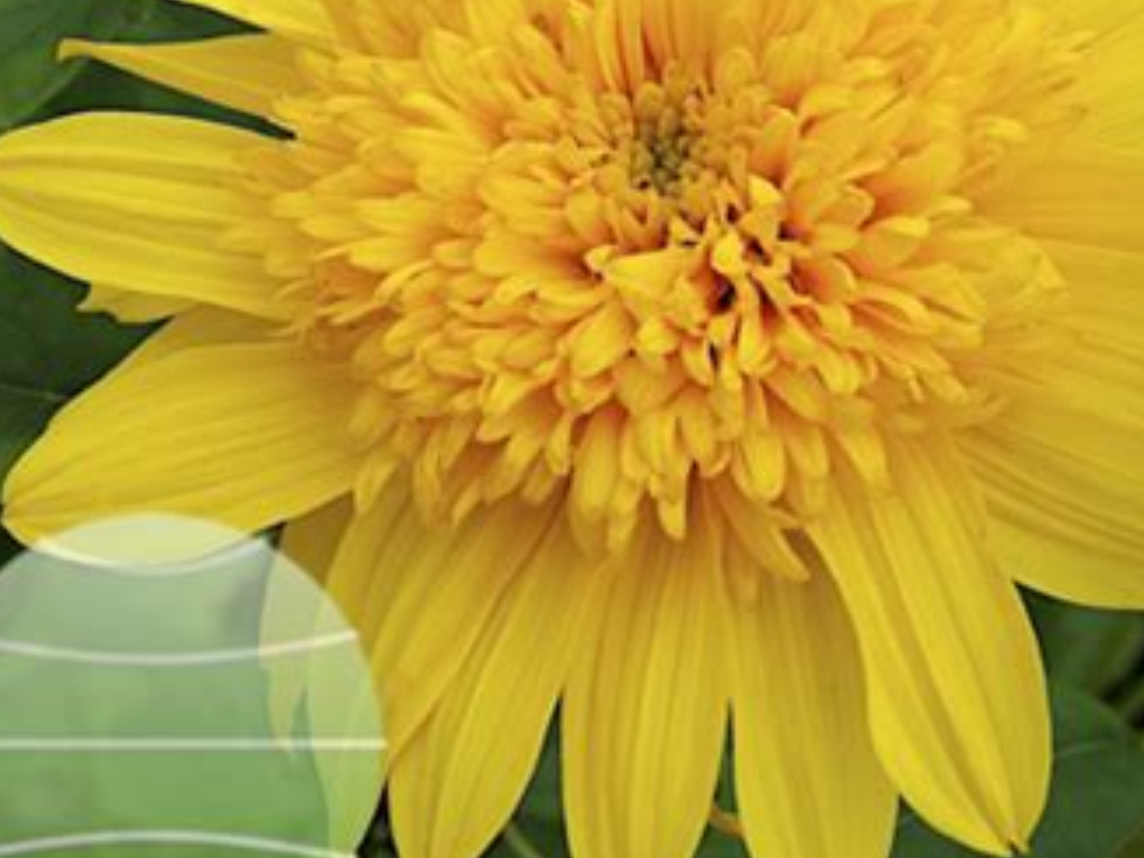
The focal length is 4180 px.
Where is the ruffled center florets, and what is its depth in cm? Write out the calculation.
Position in the image: (669, 169)
Endpoints: (292, 302), (1061, 36)
Size in the image = √((1061 − 292)² + (302 − 36)²) = 814 px
True size ≈ 5.5 cm
Depth = focal length × true size / size in the image = 4180 × 5.5 / 814 = 28.2 cm
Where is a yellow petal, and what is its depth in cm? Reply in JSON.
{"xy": [645, 726], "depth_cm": 28.2}
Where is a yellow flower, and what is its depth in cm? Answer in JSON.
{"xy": [722, 260], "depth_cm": 28.0}
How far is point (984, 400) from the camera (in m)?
0.281
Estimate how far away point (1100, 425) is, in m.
0.282
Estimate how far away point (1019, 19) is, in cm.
28.4
